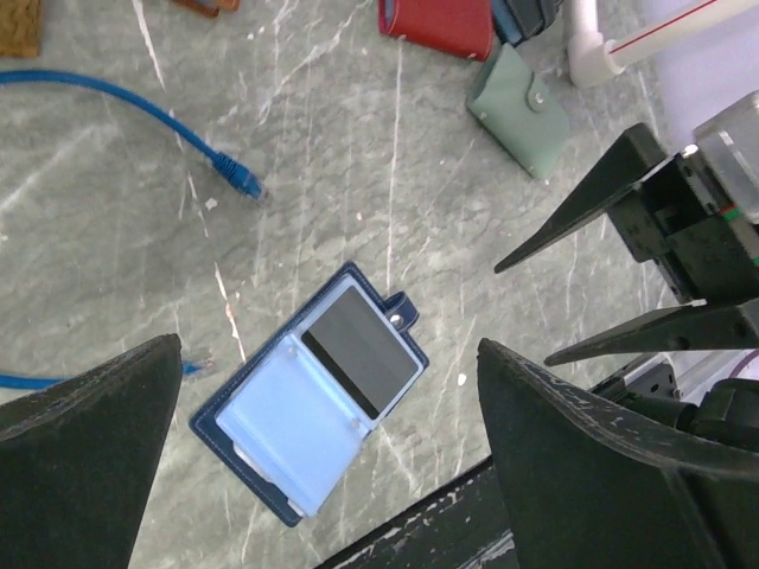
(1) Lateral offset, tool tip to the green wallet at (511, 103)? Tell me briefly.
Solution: Estimate: 5.8 in to the right.
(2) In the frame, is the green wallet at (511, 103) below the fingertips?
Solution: No.
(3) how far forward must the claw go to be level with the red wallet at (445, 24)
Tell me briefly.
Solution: Looks like 13.7 in.
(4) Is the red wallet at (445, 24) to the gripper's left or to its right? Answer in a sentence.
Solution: That's right.
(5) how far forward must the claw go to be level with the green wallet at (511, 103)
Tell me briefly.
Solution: 13.1 in in the pointing direction.
